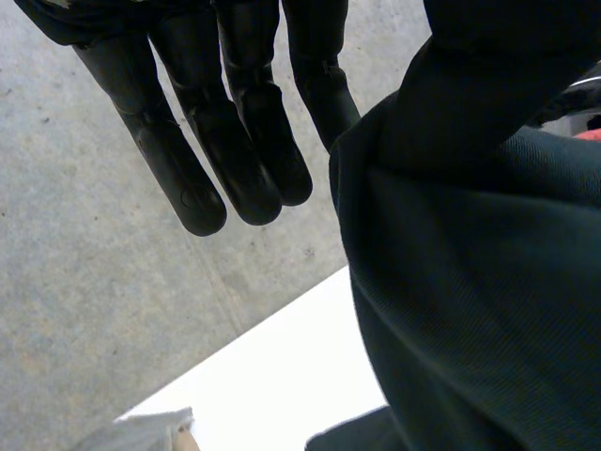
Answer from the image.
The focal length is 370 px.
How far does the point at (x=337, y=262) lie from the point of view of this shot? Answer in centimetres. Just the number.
86.8
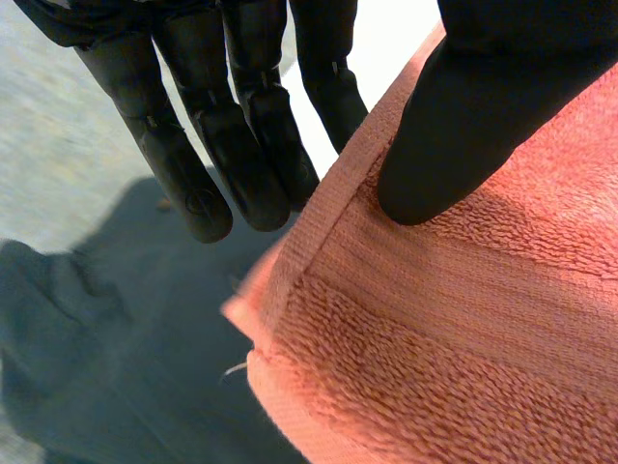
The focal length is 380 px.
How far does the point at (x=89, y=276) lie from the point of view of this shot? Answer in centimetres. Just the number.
29.0
